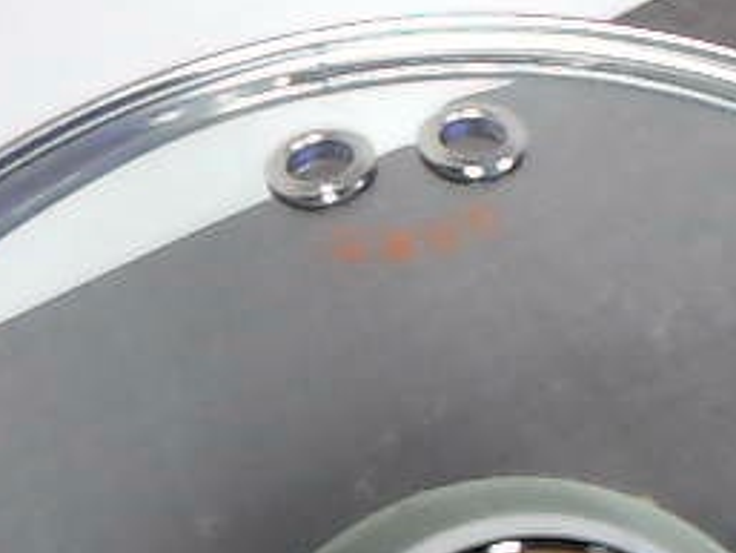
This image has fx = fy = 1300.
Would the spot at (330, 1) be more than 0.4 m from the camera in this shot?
yes
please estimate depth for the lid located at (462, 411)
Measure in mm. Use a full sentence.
The depth of the lid located at (462, 411) is 619 mm.
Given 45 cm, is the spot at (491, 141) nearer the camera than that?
yes
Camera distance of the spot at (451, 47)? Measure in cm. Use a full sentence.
The spot at (451, 47) appears at a camera distance of 18.4 cm.
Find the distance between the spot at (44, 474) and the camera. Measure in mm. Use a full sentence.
From the viewpoint of this photo, the spot at (44, 474) is 687 mm away.
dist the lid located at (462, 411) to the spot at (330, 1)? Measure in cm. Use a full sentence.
Measured in 3D, the distance from the lid located at (462, 411) to the spot at (330, 1) is 27.3 cm.
